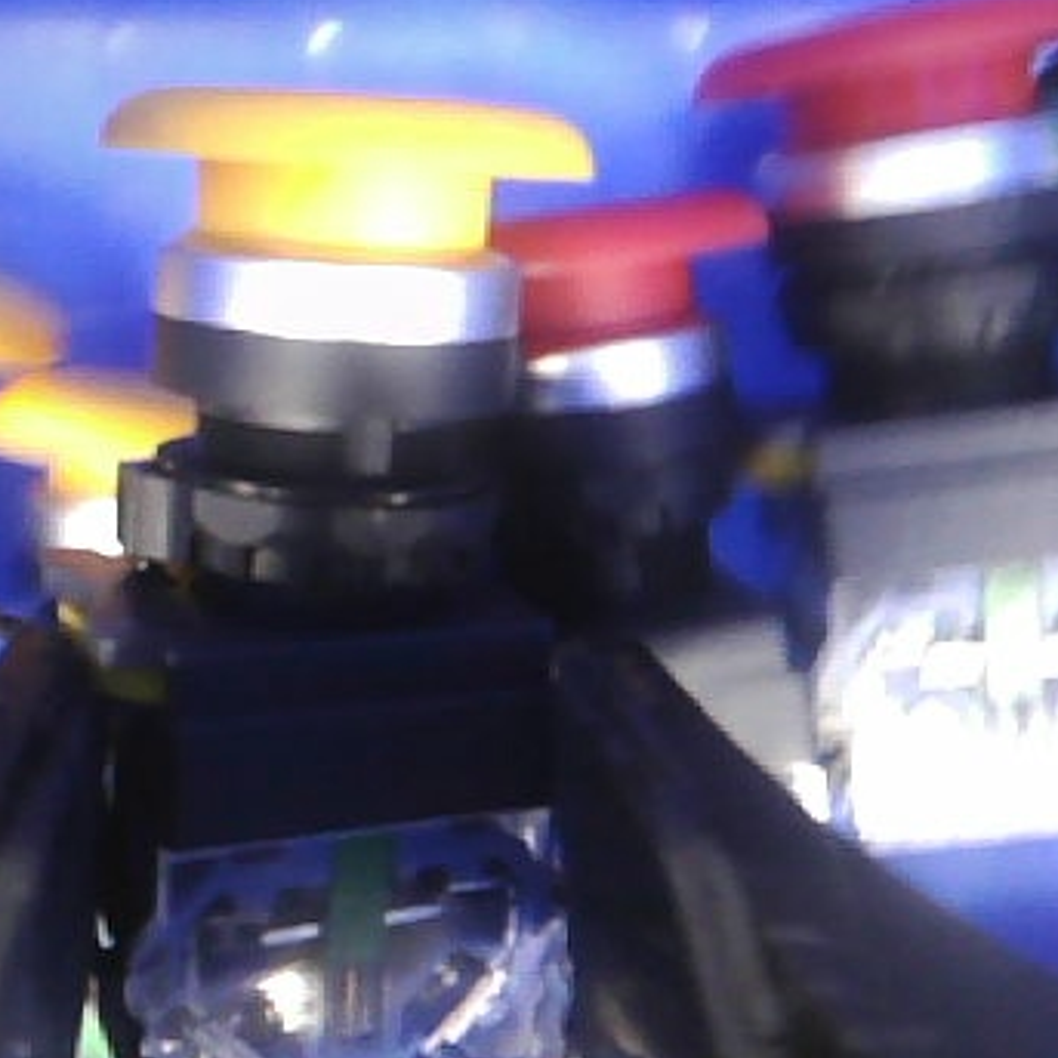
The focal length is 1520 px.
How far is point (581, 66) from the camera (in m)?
0.17
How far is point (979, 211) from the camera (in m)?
0.14
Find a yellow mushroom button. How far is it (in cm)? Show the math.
Pixel: (306, 174)
Opposite edges: (344, 253), (350, 96)
Size in the image = sqrt((350 - 344)^2 + (253 - 96)^2) = 157 px
Real size ≈ 1.1 cm
Distance = focal length * real size / size in the image = 1520 * 1.1 / 157 = 10.6 cm
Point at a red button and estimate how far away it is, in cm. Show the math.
Pixel: (929, 66)
Opposite edges: (902, 8), (923, 126)
Size in the image = sqrt((923 - 902)^2 + (126 - 8)^2) = 120 px
Real size ≈ 1.1 cm
Distance = focal length * real size / size in the image = 1520 * 1.1 / 120 = 13.9 cm
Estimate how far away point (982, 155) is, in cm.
13.7
